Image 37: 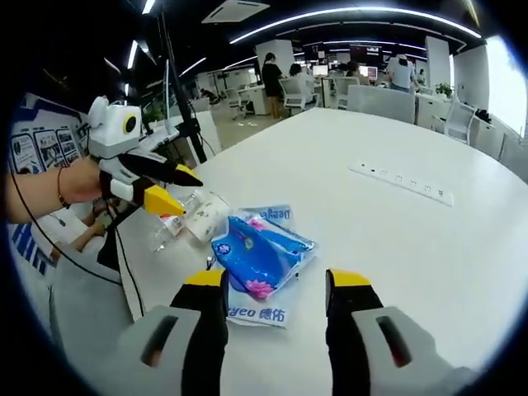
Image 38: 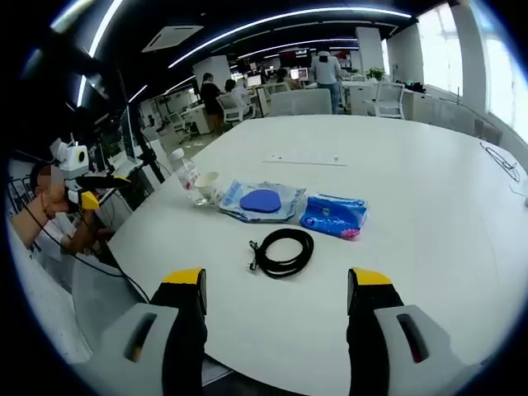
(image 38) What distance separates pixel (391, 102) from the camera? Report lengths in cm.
176.6
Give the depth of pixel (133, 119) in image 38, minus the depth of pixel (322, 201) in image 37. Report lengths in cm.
22.6
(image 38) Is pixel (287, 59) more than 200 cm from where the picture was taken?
yes
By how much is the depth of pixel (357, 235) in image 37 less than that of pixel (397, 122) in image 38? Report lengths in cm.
49.2
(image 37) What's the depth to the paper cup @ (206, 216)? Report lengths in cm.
27.6
